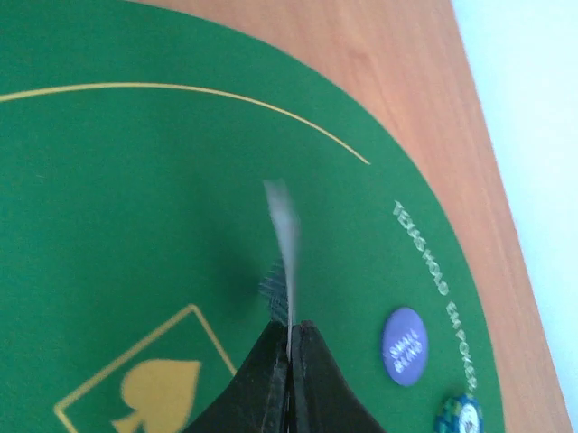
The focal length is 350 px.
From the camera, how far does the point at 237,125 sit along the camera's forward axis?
0.171m

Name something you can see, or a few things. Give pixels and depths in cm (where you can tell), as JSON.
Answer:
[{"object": "SMALL BLIND button", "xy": [404, 345], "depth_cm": 22.2}, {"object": "single card", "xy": [284, 262]}]

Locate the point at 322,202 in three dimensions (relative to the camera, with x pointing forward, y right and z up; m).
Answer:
(0.201, 0.019, 0.007)

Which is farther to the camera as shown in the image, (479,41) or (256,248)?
(479,41)

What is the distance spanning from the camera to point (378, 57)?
264mm

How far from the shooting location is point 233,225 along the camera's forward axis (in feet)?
0.531

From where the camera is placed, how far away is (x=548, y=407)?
373 mm

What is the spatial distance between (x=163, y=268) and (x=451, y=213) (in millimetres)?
248

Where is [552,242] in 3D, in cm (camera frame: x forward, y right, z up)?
(38.0, 28.7, -3.0)

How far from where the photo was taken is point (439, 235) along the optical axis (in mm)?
276

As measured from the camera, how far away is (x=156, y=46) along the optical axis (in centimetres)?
15.1

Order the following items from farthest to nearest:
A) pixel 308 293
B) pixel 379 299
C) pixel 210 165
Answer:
pixel 379 299 → pixel 308 293 → pixel 210 165

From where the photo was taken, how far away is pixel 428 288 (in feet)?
0.840

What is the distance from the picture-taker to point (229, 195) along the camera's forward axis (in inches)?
6.42

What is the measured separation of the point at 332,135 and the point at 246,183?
7.3 centimetres

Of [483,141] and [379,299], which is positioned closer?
[379,299]

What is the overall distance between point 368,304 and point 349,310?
17 millimetres

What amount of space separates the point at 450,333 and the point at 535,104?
0.842ft
